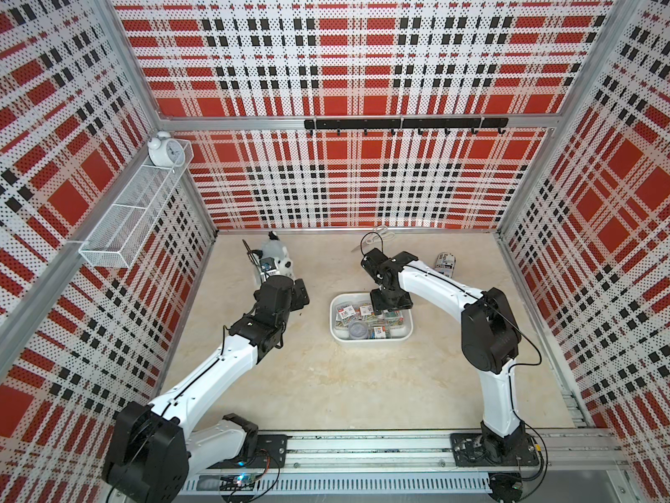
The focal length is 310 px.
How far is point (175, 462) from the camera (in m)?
0.408
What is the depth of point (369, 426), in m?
0.795
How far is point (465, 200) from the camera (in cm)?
119.6
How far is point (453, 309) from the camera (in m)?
0.570
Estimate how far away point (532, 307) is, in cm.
106.8
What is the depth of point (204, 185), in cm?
110.7
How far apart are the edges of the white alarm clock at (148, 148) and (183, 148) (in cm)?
8.9
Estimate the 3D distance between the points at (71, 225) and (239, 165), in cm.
52.7
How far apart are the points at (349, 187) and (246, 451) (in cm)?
87.3
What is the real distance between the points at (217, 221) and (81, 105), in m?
0.599
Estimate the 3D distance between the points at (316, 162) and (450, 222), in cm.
60.7
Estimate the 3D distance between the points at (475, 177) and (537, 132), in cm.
22.3
